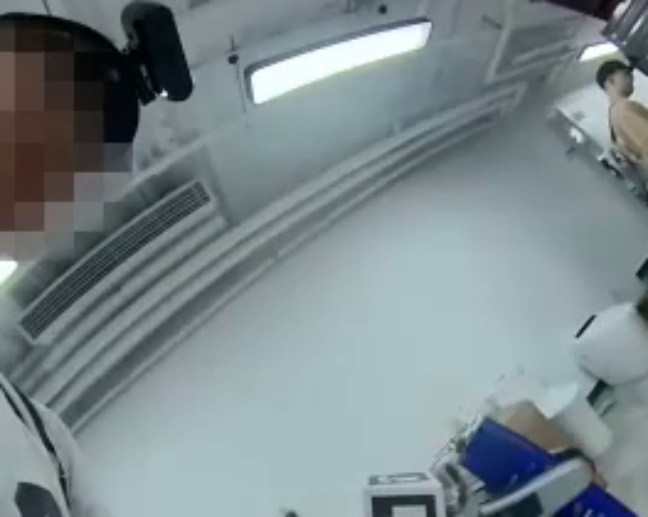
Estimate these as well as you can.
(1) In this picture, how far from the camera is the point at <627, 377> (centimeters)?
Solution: ~191.6 centimeters
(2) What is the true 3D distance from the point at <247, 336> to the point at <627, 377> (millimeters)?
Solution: ~2711 millimeters
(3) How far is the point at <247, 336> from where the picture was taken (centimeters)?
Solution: ~262.5 centimeters
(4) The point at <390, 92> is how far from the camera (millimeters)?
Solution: ~2931 millimeters
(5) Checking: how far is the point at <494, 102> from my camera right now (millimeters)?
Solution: ~3296 millimeters
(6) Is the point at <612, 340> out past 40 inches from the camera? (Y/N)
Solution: Y
